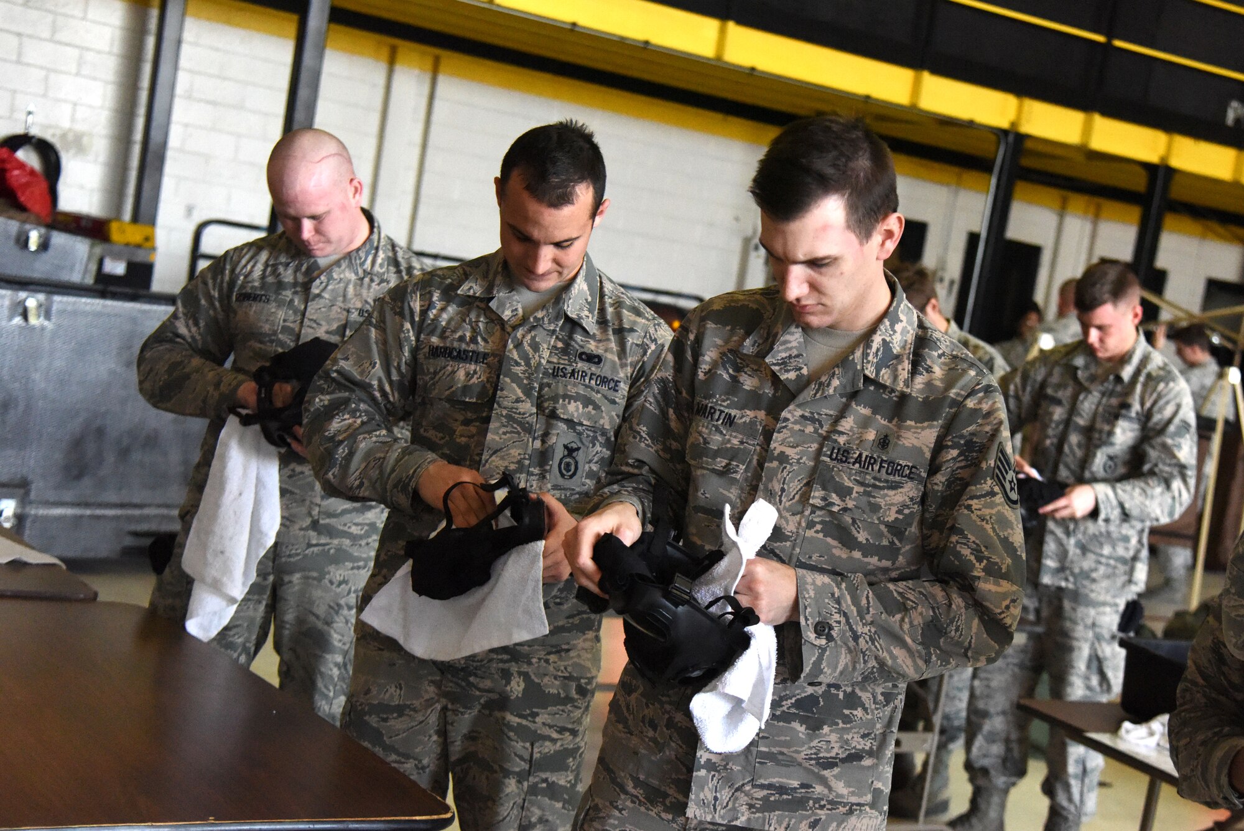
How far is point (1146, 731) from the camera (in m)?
2.650
